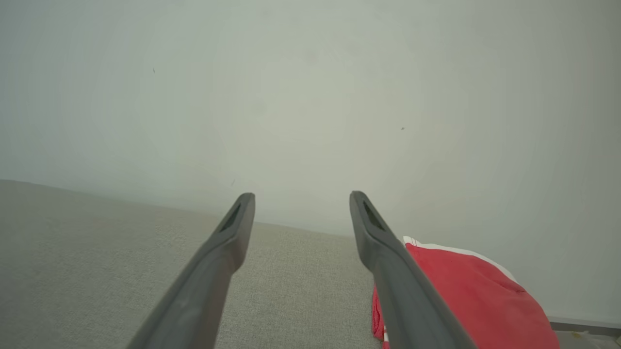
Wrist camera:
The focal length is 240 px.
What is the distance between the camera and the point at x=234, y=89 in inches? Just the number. 20.7
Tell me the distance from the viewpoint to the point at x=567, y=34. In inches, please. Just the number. 17.6
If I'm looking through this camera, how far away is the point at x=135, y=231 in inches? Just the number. 14.3
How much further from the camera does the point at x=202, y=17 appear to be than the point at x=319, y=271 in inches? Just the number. 5.3
